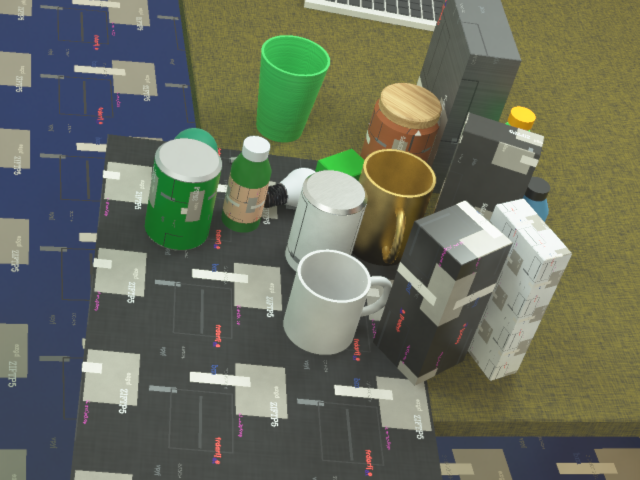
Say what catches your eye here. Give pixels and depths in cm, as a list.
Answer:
- box (467, 71): 146.1 cm

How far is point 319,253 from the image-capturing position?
1339mm

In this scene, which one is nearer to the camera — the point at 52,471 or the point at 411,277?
the point at 411,277

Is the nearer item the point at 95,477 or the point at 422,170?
the point at 95,477

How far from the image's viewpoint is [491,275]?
1.274 meters

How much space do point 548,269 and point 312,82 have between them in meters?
0.428

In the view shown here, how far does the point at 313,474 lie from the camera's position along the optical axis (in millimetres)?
1219

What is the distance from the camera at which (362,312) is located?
1.368m

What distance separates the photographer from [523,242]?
1.265 meters

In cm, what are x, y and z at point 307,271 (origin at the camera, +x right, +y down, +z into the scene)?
(-1.4, 3.4, 134.9)

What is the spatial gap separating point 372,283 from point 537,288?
17.8 cm

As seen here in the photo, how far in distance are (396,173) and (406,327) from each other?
23.7cm

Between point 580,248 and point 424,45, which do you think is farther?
point 424,45

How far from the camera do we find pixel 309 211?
136.2 centimetres

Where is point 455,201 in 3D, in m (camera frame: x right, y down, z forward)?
(0.155, -0.044, 1.419)

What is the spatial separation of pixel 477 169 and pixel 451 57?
0.647 ft

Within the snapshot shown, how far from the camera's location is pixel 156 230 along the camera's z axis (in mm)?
1396

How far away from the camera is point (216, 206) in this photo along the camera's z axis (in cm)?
148.1
